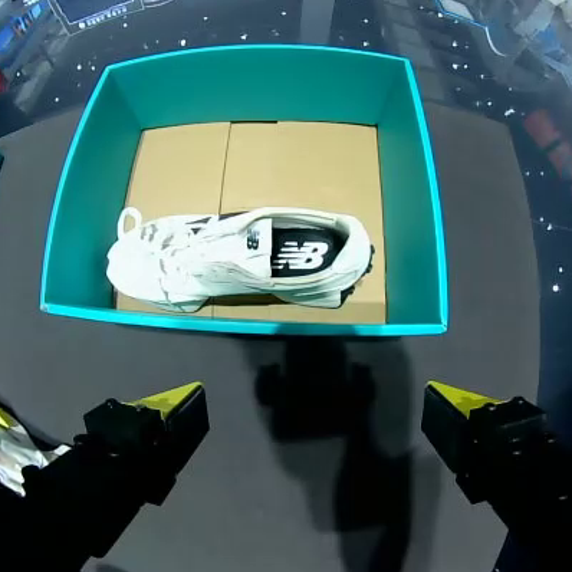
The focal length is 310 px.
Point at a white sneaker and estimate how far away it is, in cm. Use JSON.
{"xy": [239, 256], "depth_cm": 25.8}
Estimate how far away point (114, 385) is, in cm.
32.5
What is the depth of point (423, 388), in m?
0.360
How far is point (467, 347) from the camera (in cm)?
37.4
